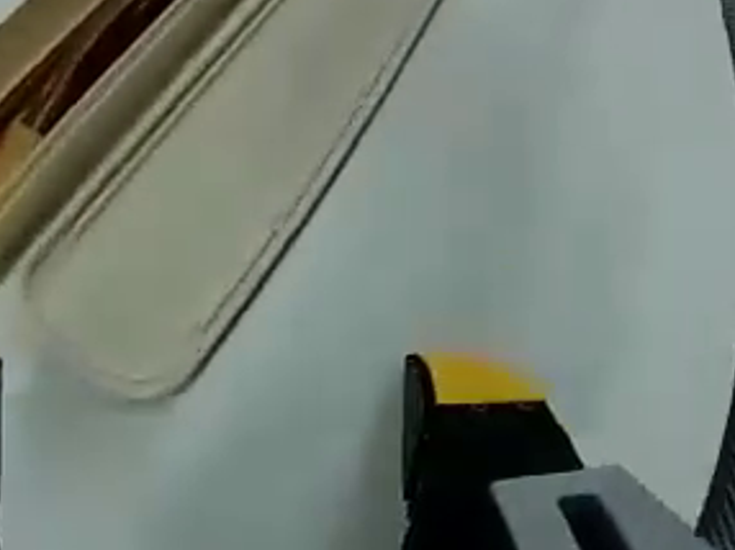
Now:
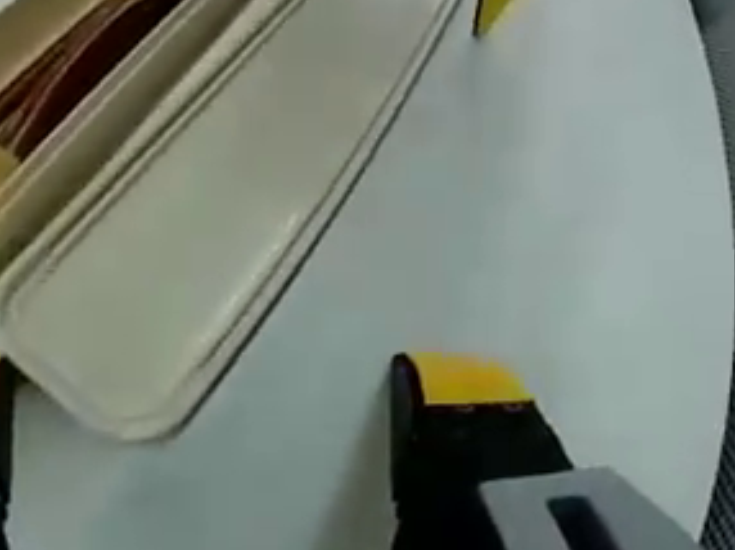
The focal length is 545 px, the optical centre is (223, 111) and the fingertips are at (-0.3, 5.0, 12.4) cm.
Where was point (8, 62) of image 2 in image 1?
[31, 50]
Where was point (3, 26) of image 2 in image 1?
[25, 18]
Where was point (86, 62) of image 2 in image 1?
[102, 45]
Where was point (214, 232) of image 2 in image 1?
[221, 199]
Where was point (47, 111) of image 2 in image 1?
[67, 92]
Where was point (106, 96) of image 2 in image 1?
[120, 76]
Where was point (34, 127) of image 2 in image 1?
[55, 106]
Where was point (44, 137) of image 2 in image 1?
[62, 116]
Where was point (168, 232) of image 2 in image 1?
[179, 201]
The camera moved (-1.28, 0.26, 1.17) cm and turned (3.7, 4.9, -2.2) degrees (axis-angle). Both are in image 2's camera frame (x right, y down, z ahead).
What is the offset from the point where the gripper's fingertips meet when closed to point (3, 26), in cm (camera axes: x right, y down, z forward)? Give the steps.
Same point in image 1: (25, 18)
Lens distortion: noticeable, but triangulation still works here
With the camera's turn undone = (25, 18) rotated by (-3.7, -4.9, 2.2) degrees = (-24, 43)
Disparity in x = -24 − 3 = -27 px
Pixels from centre = -24 − 223 = -247 px
Depth = (focal length × move right − pixels from centre × move ahead) ÷ disparity = (545 × (-1.28) − (-247) × 1.17) ÷ (-27) = (-697.6 − (-288.99)) ÷ (-27) = -408.61 ÷ (-27) = 15.1 cm
Right of the camera ≈ -6.5 cm
Down from the camera ≈ -2.5 cm
From the fingertips = (right, down, depth) − fingertips = (-6.5, -2.5, 15.1) − (-0.3, 5.0, 12.4) = (-6.2, -7.5, 2.7) cm
If I closed now, would that point be between the fingertips? no
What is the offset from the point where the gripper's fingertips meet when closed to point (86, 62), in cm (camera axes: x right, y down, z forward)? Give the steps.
Same point in image 1: (102, 45)
Lens distortion: small
With the camera's turn undone = (102, 45) rotated by (-3.7, -4.9, 2.2) degrees = (55, 74)
Disparity in x = 55 − 86 = -31 px
Pixels from centre = 55 − 223 = -168 px
Depth = (focal length × move right − pixels from centre × move ahead) ÷ disparity = (545 × (-1.28) − (-168) × 1.17) ÷ (-31) = (-697.6 − (-196.56)) ÷ (-31) = -501.04 ÷ (-31) = 16.2 cm
Right of the camera = (x − centre x) × depth ÷ focal length = (86 − 223) × 16.2 ÷ 545 = -4.1 cm
Down from the camera = (y − centre y) × depth ÷ focal length = (62 − 111) × 16.2 ÷ 545 = -1.5 cm
From the fingertips = (right, down, depth) − fingertips = (-4.1, -1.5, 16.2) − (-0.3, 5.0, 12.4) = (-3.8, -6.5, 3.8) cm
If I closed now, would that point be between the fingertips? no
